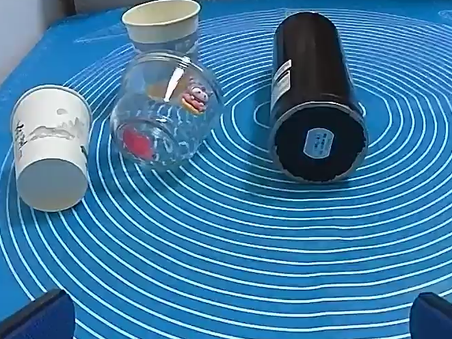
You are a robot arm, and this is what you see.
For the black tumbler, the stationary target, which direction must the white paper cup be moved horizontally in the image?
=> Right.
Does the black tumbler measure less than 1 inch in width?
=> No.
